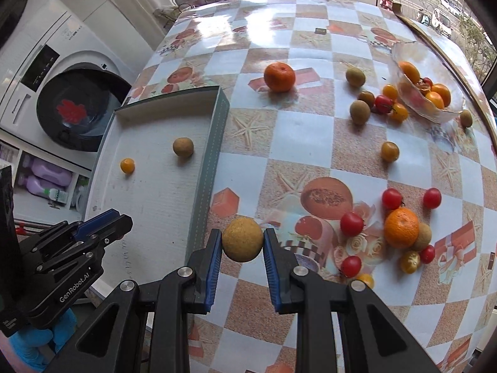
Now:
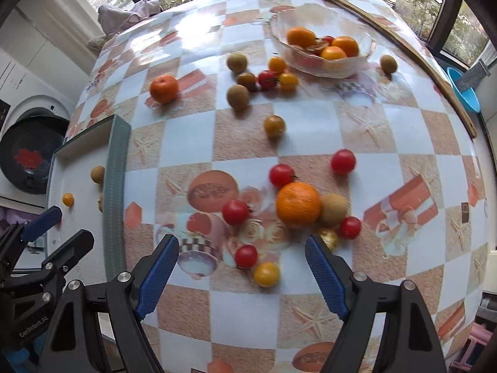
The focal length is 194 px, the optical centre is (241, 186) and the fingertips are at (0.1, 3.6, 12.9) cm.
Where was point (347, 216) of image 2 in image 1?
[429, 244]
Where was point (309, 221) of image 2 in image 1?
[409, 244]
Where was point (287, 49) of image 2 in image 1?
[403, 82]
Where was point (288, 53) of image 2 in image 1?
[402, 85]
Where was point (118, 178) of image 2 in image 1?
[214, 158]
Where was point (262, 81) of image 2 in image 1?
[379, 104]
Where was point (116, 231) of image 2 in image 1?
[202, 217]
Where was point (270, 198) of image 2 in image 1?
[376, 217]
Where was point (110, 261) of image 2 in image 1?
[191, 250]
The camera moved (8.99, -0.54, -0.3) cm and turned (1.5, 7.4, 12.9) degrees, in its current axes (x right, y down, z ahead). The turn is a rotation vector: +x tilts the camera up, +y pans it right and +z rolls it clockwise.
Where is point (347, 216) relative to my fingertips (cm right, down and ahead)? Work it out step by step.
In image 1: (429, 244)
Lens distortion: too large to triangulate
Depth by eye ≈ 15.3 cm
Right of the camera ≈ 9.5 cm
Down from the camera ≈ 2.6 cm
From the fingertips = (right, down, depth) - fingertips = (9.5, 2.6, 15.3) - (0.1, 3.6, 12.9) = (9.4, -1.0, 2.4) cm
Would the fingertips close on that exact spot? no
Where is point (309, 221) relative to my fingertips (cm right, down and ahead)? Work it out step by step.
In image 1: (409, 244)
Lens distortion: too large to triangulate
Depth by eye ≈ 13.6 cm
Right of the camera ≈ 5.0 cm
Down from the camera ≈ 2.6 cm
From the fingertips = (right, down, depth) - fingertips = (5.0, 2.6, 13.6) - (0.1, 3.6, 12.9) = (4.9, -1.0, 0.7) cm
Would the fingertips close on that exact spot? maybe
